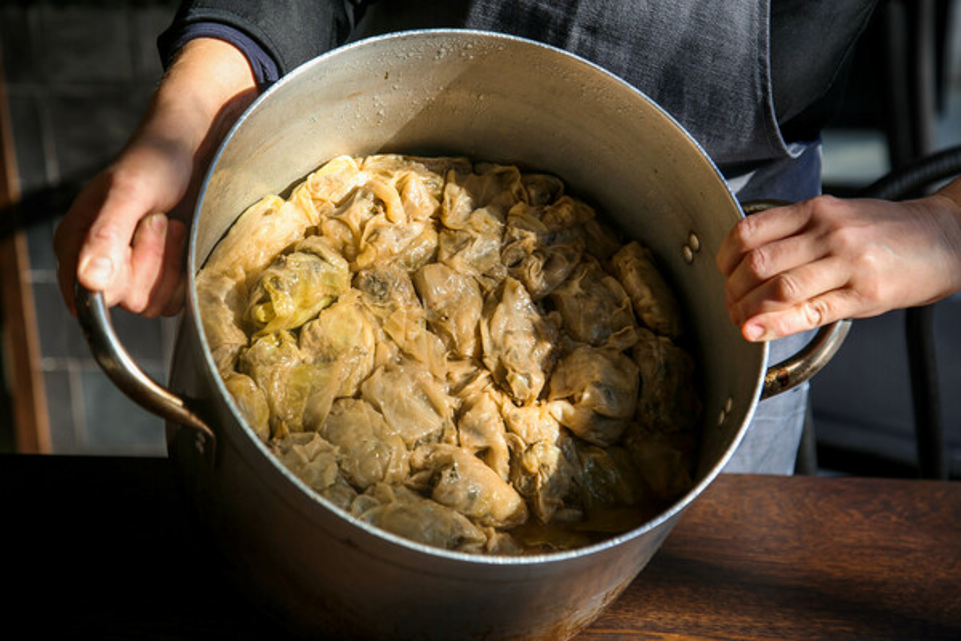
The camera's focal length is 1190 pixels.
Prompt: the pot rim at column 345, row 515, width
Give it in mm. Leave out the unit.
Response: 318

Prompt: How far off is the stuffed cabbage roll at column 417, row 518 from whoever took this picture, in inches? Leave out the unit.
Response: 29.4

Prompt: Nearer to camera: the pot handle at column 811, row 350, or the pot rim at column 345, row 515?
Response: pot rim

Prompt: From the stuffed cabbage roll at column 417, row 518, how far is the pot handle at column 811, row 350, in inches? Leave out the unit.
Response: 11.1

